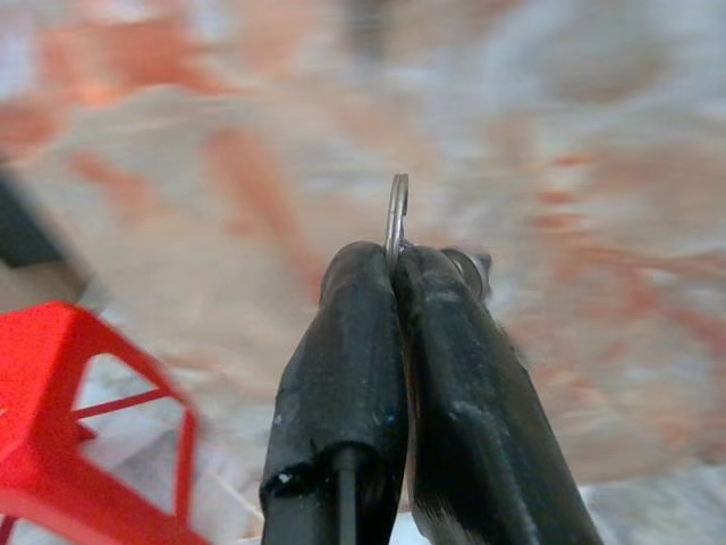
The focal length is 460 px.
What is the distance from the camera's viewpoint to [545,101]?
223 mm

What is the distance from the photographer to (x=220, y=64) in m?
0.208

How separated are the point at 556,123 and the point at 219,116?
16.9 cm

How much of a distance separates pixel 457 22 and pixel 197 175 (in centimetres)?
14.8

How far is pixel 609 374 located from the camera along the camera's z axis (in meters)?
0.362

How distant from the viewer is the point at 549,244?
0.280 m

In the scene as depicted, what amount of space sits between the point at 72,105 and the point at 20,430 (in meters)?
0.489

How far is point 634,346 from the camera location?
343 millimetres

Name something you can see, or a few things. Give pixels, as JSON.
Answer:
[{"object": "thin metal ring", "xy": [394, 216]}]

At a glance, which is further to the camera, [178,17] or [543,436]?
[178,17]

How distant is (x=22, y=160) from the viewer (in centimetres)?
23.3

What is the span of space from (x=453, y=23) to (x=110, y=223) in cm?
20.8

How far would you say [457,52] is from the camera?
0.683 feet

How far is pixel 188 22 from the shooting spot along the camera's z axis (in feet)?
0.646

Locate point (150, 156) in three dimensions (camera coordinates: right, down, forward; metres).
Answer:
(-0.108, -0.057, 0.234)

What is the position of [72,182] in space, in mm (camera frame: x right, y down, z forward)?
(-153, -45, 242)

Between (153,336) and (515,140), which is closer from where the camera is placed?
(515,140)

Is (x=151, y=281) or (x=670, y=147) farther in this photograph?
(x=151, y=281)
